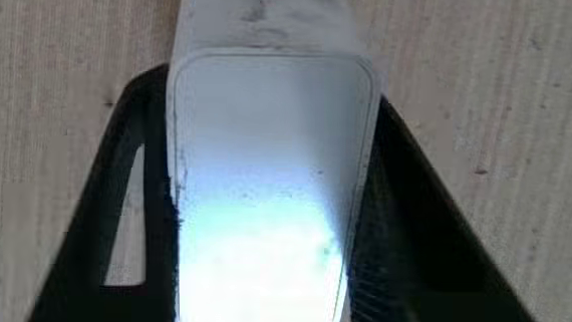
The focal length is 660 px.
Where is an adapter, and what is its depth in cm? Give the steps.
Position in the image: (269, 151)
Edge pixels: (168, 161), (368, 161)
Size in pixels = 368 - 168 = 200 px
Real size ≈ 3.0 cm
Distance from the camera = focal length × real size / size in pixels = 660 × 3.0 / 200 = 9.9 cm
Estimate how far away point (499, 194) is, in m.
0.164
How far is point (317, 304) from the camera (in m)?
0.109
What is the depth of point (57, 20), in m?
0.160
